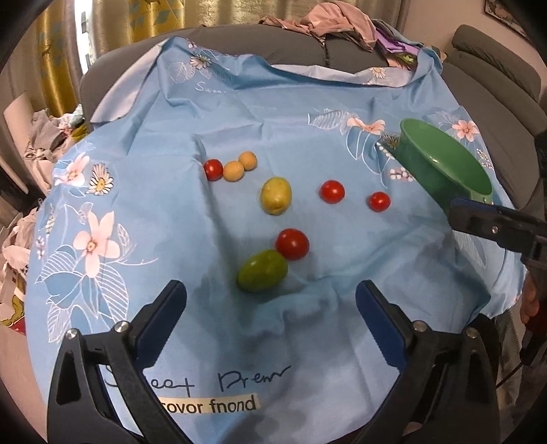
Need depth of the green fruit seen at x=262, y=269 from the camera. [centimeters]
16.8 cm.
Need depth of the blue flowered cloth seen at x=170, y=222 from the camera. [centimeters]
21.5 cm.
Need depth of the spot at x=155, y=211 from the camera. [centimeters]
22.1 cm.
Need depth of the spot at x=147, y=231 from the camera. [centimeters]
20.6 cm.
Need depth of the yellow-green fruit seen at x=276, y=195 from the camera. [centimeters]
21.9 cm.
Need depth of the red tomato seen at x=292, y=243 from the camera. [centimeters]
18.9 cm.
